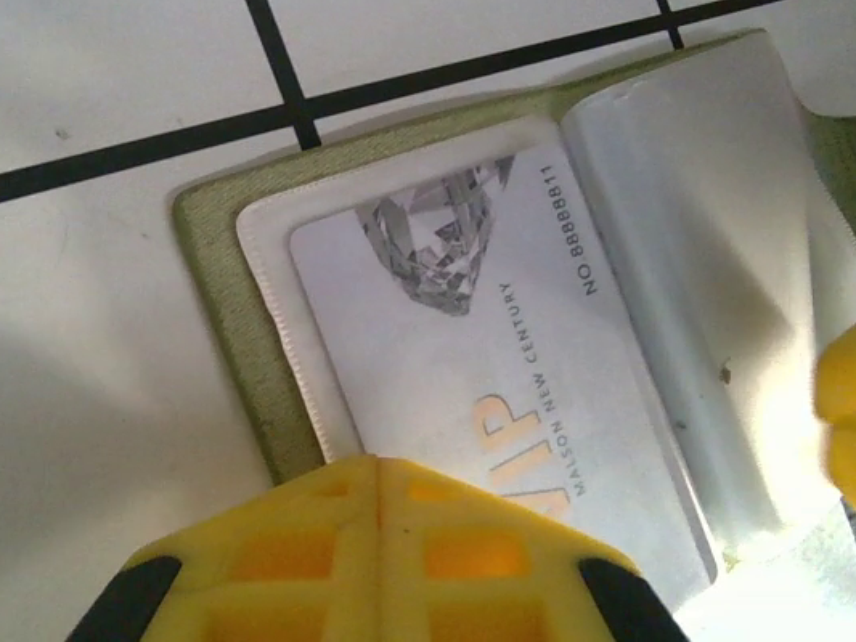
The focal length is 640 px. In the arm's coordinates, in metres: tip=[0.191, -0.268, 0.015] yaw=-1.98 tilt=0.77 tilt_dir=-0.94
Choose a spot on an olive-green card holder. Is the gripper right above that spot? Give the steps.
Olive-green card holder: pixel (233, 353)
Going straight down, the gripper lands at: (349, 484)
Error right in the picture ≈ -0.020 m
Error up in the picture ≈ 0.020 m
Picture right, in the arm's axes = (cos(yaw), sin(yaw)) = (cos(-1.98), sin(-1.98)) = (-0.398, -0.917)
Picture up, in the arm's axes = (-sin(yaw), cos(yaw)) = (0.917, -0.398)
Move = error right · picture right + error up · picture up = -0.020 · (-0.398, -0.917) + 0.020 · (0.917, -0.398) = (0.026, 0.010) m
Target = tip + move = (0.191, -0.268) + (0.026, 0.010) = (0.217, -0.258) m
Length of the move = √(0.026² + 0.010²) = 0.028 m
Lined up (within 0.02 m)? 0.028 ≥ 0.02, so no
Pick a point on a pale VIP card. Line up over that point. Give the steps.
Pale VIP card: pixel (493, 337)
Going straight down, the gripper lands at: (349, 484)
Error right in the picture ≈ 0.022 m
Error up in the picture ≈ 0.023 m
Picture right, in the arm's axes = (cos(yaw), sin(yaw)) = (cos(-1.98), sin(-1.98)) = (-0.398, -0.917)
Picture up, in the arm's axes = (-sin(yaw), cos(yaw)) = (0.917, -0.398)
Move = error right · picture right + error up · picture up = 0.022 · (-0.398, -0.917) + 0.023 · (0.917, -0.398) = (0.012, -0.029) m
Target = tip + move = (0.191, -0.268) + (0.012, -0.029) = (0.203, -0.297) m
Length of the move = √(0.012² + (-0.029)²) = 0.031 m
Lined up before moving (within 0.02 m)? 0.031 ≥ 0.02, so no
